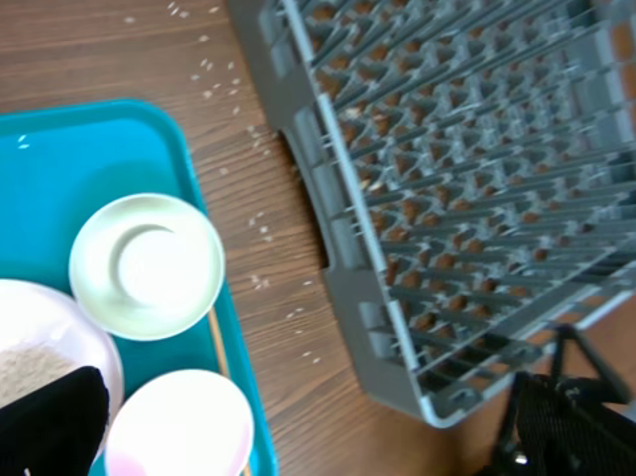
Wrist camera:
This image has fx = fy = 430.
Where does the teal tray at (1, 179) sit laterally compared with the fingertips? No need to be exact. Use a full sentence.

The left/right gap between the gripper fingers and the teal tray measures 0.26 m to the left.

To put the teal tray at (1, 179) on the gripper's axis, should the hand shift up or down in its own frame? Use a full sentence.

In gripper coordinates, pointing straight at the teal tray at (1, 179) requires the gripper to move down.

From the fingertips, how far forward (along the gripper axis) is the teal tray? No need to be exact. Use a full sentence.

The remaining forward travel before the fingers are even with the teal tray is 0.26 m.

